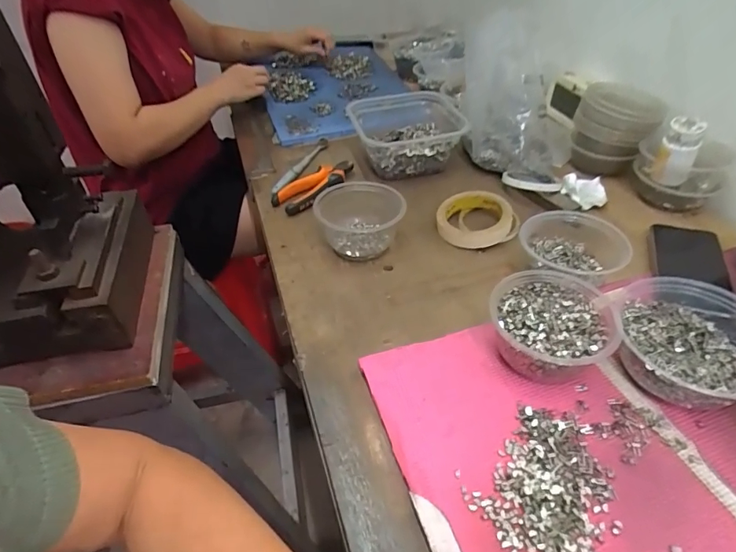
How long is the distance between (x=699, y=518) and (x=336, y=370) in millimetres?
323

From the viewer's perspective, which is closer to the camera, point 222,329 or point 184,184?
point 222,329

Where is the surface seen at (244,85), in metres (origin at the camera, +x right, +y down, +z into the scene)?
(-0.237, -0.367, 0.886)

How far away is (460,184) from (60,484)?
61.9 cm

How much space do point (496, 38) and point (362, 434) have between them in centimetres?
59.6

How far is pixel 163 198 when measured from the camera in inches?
38.79

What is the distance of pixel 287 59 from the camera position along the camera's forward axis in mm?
1132

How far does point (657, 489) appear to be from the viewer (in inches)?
14.47

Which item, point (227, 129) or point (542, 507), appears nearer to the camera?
point (542, 507)

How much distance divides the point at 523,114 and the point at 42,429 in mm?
673

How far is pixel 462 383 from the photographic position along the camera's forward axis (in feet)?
1.463

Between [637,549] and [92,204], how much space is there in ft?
2.068

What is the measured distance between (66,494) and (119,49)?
2.335 feet

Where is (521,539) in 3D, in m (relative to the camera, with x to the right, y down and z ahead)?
(0.114, 0.195, 0.342)

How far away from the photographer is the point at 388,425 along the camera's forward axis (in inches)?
16.61

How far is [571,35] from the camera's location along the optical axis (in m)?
0.780

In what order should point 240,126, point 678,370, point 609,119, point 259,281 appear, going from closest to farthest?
point 678,370 < point 609,119 < point 240,126 < point 259,281

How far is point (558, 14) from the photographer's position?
727mm

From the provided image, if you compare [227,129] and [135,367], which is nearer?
[135,367]

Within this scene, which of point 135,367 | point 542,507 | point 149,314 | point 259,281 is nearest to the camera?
point 542,507

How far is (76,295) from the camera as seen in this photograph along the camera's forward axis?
0.499m

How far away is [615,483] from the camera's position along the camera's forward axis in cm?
37.0

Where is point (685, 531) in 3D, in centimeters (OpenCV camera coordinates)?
(23.6, 19.1, 34.3)
